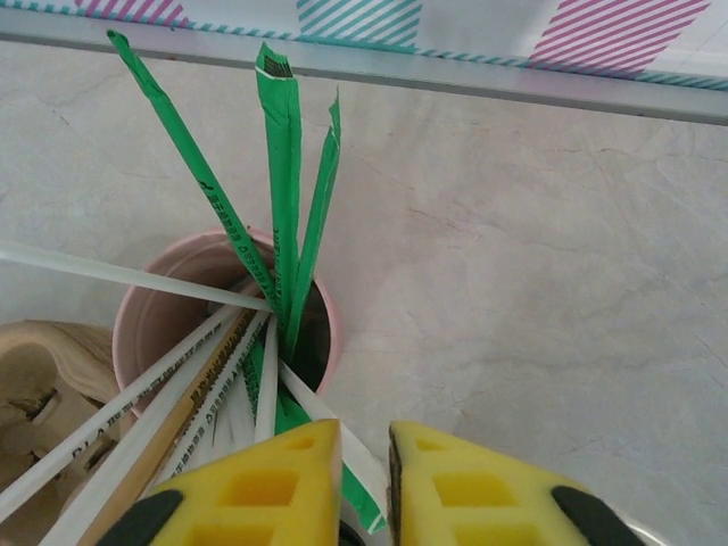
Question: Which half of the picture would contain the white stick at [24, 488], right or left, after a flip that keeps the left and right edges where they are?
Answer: left

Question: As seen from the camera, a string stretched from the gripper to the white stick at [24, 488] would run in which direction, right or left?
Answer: left

